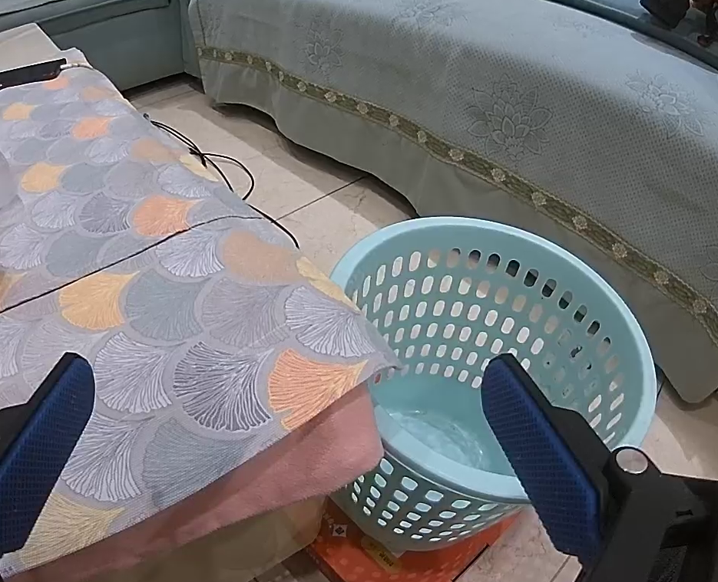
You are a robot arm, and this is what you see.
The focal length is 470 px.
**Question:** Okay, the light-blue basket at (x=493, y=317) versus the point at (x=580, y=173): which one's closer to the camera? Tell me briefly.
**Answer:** The light-blue basket at (x=493, y=317), it seems.

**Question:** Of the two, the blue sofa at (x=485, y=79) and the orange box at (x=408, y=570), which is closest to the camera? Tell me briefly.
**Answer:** The orange box is closer.

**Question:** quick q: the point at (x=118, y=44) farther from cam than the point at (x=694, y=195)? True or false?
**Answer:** true

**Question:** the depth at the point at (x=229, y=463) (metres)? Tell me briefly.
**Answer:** 0.189 m from the camera.

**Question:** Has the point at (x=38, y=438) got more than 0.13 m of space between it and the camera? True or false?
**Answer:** false

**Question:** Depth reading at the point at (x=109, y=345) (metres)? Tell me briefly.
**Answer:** About 0.221 m.

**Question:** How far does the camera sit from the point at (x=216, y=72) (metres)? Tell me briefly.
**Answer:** About 1.205 m from the camera.

